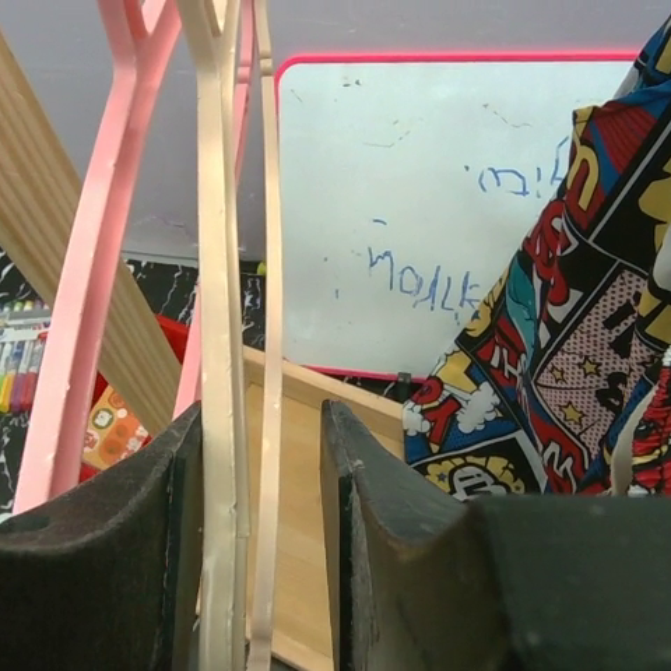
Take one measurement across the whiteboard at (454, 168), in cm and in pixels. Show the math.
True span: about 24.1 cm
Opposite edges: (454, 61), (455, 335)
Apparent span = sqrt((455 - 454)^2 + (335 - 61)^2) = 274 px
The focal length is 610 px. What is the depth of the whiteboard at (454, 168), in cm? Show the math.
Distance from the camera = focal length * true span / apparent span = 610 * 24.1 / 274 = 53.7 cm
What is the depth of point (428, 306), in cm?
57.7
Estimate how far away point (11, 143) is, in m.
0.240
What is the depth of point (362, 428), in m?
0.117
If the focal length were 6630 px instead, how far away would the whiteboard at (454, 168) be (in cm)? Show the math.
Distance from the camera = focal length * true span / apparent span = 6630 * 24.1 / 274 = 583.1 cm
